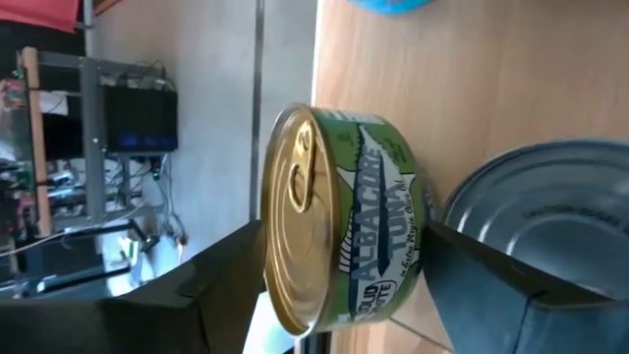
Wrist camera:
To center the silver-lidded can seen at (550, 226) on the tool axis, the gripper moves 2.5 inches to the right and 0.3 inches up.
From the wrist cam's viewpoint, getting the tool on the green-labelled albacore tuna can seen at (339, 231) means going up.
